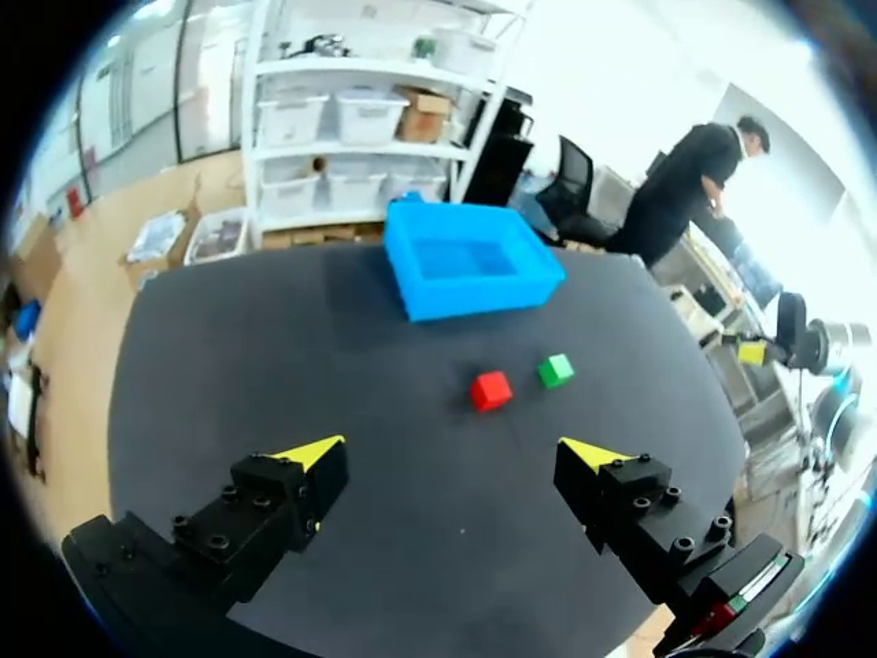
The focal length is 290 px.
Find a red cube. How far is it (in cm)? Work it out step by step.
Pixel: (492, 391)
Opposite edges: (470, 397), (509, 384)
Size in pixels = sqrt((509 - 470)^2 + (397 - 384)^2) = 41 px
True size: about 4.5 cm
Depth = focal length * true size / size in pixels = 290 * 4.5 / 41 = 31.8 cm
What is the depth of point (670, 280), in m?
1.537
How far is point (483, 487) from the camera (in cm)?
26.0
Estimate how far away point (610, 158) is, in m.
2.160
